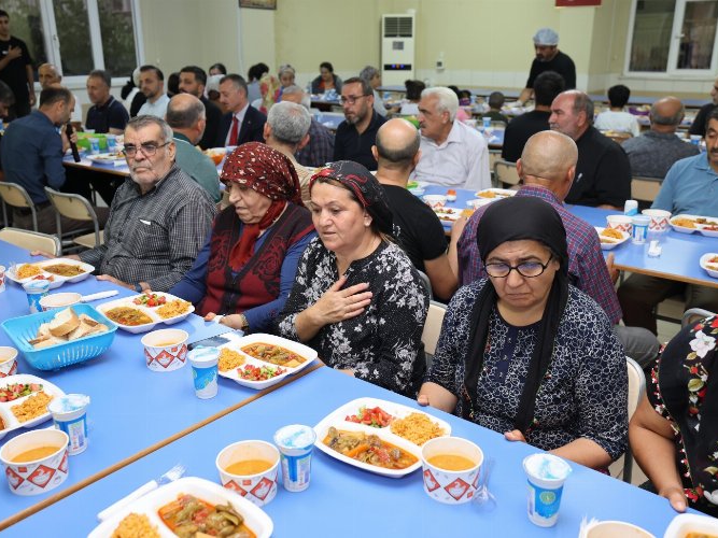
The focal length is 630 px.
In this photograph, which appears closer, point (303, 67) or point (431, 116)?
point (431, 116)

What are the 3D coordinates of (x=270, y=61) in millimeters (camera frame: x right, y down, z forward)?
(-1587, -3724, 11229)

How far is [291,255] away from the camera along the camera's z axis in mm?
2708

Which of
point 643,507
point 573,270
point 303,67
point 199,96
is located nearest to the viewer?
point 643,507

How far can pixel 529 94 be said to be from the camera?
30.0 feet

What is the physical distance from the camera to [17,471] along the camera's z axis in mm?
1373

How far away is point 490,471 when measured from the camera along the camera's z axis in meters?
1.46

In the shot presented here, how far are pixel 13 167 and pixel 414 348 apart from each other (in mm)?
4151

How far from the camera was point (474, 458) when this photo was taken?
1.41m

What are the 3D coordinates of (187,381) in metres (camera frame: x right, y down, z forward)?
(-0.53, 0.35, 1.92)

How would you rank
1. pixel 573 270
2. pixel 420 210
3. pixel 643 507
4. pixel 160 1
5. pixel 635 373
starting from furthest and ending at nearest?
pixel 160 1, pixel 420 210, pixel 573 270, pixel 635 373, pixel 643 507

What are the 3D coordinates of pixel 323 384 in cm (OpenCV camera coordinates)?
(-11, 35, 190)

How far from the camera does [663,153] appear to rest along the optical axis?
4995 millimetres

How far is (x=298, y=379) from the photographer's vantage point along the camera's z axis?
193cm

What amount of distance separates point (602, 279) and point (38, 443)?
2029 millimetres

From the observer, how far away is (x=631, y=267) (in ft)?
9.78

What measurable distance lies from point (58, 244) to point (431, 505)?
103 inches

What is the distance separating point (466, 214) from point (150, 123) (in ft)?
6.15

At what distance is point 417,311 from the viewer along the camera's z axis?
2.15 m

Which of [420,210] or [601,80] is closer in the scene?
[420,210]

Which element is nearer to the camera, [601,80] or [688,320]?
[688,320]

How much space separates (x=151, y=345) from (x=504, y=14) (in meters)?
11.1

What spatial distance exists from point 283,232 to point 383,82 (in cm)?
1090
